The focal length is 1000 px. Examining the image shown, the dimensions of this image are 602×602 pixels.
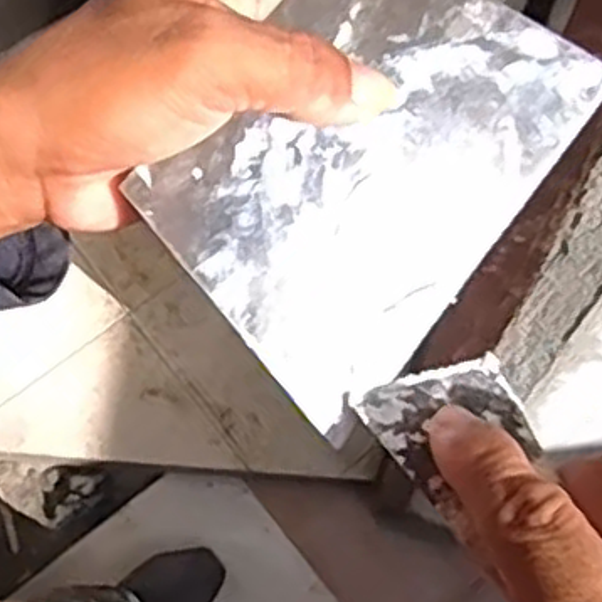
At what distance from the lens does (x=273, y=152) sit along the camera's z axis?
0.972 ft

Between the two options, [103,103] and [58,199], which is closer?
[103,103]

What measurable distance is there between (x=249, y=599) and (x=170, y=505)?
191 millimetres

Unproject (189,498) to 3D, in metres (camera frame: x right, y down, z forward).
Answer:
(-0.177, 0.309, 1.599)

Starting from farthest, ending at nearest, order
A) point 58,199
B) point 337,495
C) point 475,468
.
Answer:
point 337,495, point 58,199, point 475,468

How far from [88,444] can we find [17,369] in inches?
7.31

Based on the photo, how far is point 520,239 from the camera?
0.579 meters

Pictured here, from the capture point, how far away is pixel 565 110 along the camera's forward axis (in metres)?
0.319

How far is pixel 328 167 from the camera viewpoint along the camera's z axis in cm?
29.9

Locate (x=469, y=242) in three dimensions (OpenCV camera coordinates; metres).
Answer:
(0.052, -0.018, 0.307)

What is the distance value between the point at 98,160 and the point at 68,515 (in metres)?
1.434

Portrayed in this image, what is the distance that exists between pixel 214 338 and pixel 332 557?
15.34 inches

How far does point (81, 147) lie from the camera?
271 millimetres

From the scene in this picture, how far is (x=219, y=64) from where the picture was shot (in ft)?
0.857

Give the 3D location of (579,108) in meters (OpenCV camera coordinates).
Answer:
(0.089, -0.062, 0.319)

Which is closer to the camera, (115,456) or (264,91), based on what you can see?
(264,91)

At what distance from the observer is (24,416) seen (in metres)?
1.664

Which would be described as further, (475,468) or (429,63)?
(429,63)

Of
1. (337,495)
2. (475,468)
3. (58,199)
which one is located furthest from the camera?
(337,495)

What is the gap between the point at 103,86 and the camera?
10.31 inches

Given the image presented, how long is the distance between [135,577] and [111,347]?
1.229 feet

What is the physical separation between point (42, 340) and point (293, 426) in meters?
0.467

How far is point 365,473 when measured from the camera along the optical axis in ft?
5.155
